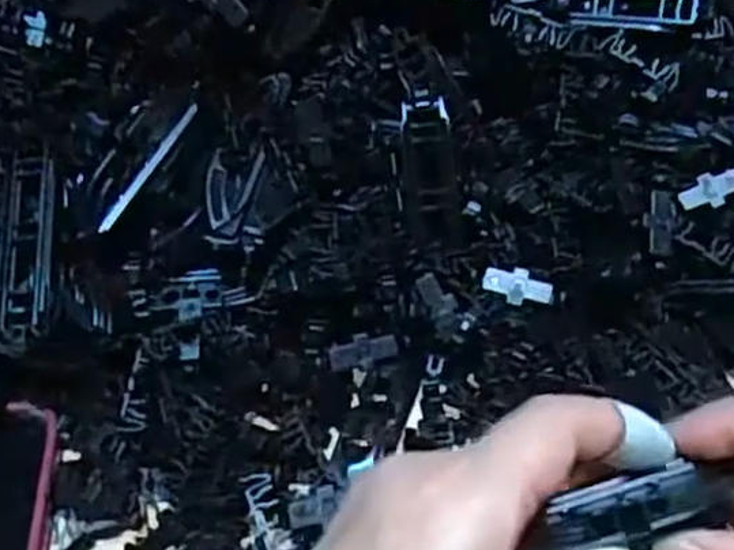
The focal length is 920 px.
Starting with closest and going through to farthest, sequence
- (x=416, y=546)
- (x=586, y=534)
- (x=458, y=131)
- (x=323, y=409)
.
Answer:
1. (x=416, y=546)
2. (x=586, y=534)
3. (x=323, y=409)
4. (x=458, y=131)

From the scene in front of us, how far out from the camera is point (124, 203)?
1.131ft

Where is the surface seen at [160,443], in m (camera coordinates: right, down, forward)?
(-0.073, 0.060, 0.334)

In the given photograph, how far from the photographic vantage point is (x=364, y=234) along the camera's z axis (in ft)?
1.165

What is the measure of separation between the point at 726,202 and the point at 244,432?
20.3cm

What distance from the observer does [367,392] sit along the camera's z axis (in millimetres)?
348

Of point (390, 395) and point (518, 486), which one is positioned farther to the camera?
point (390, 395)

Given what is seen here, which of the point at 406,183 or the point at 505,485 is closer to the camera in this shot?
the point at 505,485

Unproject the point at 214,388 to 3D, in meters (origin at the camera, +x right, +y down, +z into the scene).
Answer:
(-0.055, 0.041, 0.338)

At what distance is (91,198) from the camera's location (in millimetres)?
343

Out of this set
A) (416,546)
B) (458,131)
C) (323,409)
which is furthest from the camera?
(458,131)

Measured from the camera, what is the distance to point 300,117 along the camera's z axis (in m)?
0.350

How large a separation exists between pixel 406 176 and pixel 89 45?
0.420 feet

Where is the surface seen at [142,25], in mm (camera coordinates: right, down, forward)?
(-84, -94, 349)

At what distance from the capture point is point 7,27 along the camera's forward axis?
13.74 inches

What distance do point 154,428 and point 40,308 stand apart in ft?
0.190

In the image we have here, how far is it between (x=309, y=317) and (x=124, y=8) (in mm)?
134

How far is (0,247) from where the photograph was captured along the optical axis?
1.105ft

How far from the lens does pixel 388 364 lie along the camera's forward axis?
0.351m

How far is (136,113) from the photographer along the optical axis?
35.2cm
